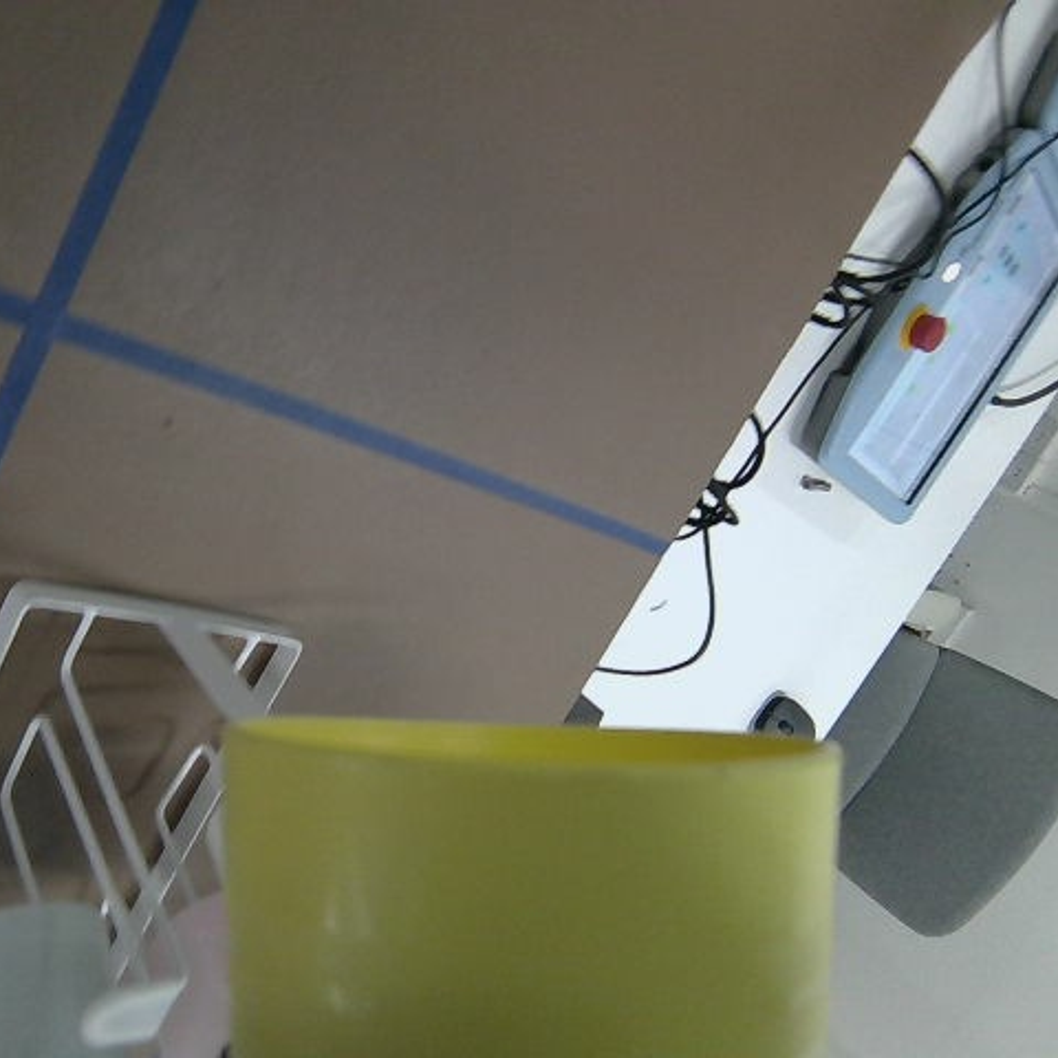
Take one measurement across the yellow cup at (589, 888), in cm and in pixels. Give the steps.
Physical size ≈ 7.5 cm
Opposite edges: (228, 888), (832, 888)
Size in the image = 832 − 228 = 604 px
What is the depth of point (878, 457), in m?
0.87
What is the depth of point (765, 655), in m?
1.00
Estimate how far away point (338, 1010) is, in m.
0.11
